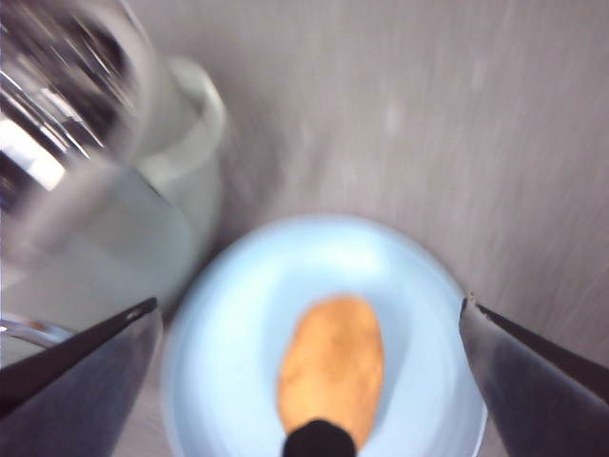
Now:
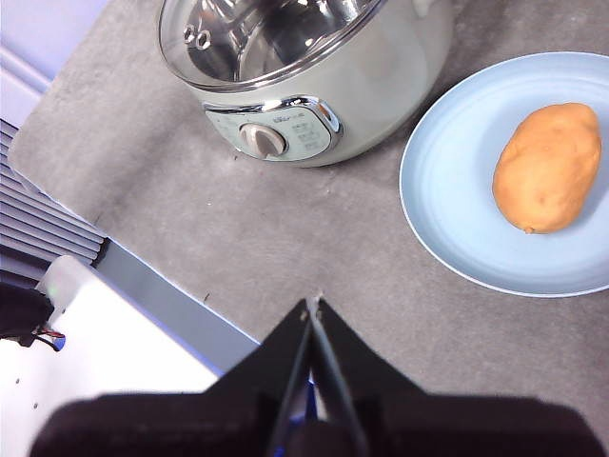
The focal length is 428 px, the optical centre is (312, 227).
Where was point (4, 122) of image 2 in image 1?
out of view
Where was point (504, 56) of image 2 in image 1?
[280, 215]
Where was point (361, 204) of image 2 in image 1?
hidden
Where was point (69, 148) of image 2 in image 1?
out of view
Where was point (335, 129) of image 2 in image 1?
hidden
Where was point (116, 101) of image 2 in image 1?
out of view
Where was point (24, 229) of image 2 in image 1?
out of view
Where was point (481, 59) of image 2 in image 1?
[258, 213]
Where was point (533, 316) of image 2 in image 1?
out of view
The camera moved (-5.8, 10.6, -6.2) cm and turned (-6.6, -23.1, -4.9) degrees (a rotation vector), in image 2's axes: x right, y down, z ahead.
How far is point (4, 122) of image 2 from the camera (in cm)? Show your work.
Match in image 1: out of view, so can't triangulate
Depth ~ 123.6 cm
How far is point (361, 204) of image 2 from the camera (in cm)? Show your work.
Match in image 1: hidden, so can't triangulate
Depth ~ 39.4 cm
